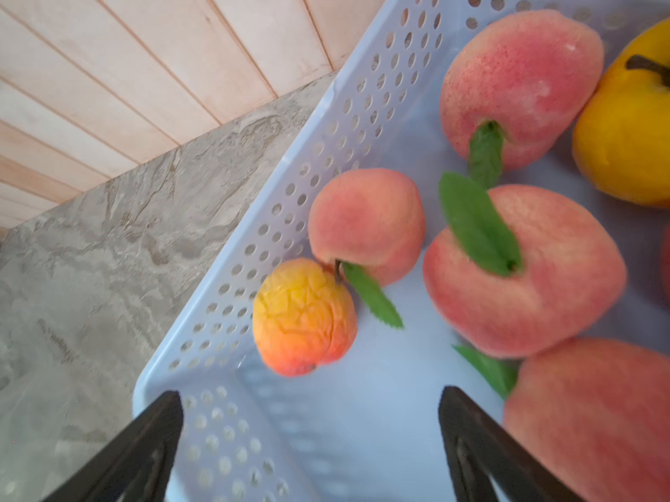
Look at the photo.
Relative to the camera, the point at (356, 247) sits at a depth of 0.156 m.
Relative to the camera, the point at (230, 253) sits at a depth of 0.163 m.
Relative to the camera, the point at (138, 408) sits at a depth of 0.166 m.
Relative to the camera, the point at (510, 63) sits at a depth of 0.141 m.
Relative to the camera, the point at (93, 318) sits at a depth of 0.330 m.
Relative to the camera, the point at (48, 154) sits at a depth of 0.320 m.
